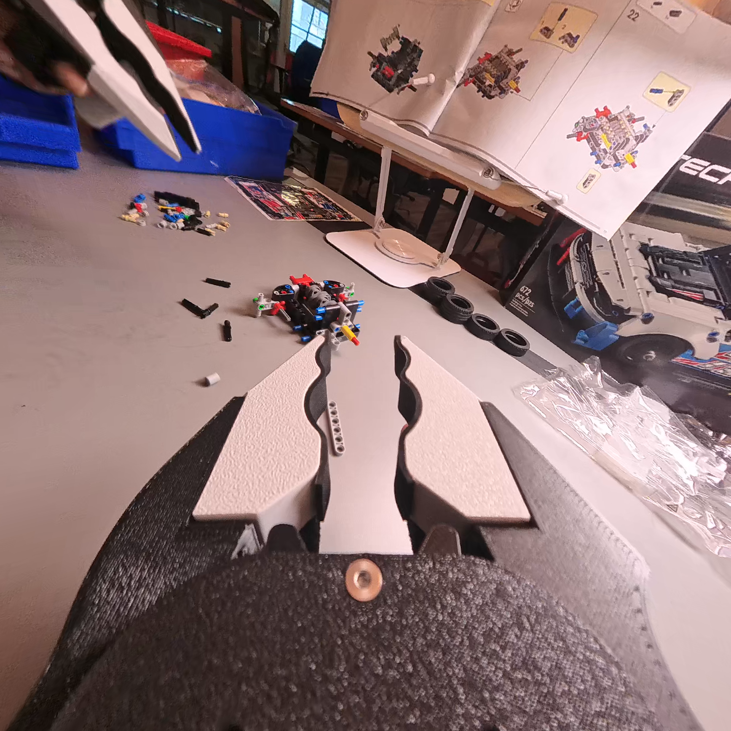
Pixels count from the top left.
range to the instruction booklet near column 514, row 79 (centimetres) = 34
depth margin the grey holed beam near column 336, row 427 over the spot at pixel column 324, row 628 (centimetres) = 19
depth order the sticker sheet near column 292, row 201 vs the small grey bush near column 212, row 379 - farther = sticker sheet
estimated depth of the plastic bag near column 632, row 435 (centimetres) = 32
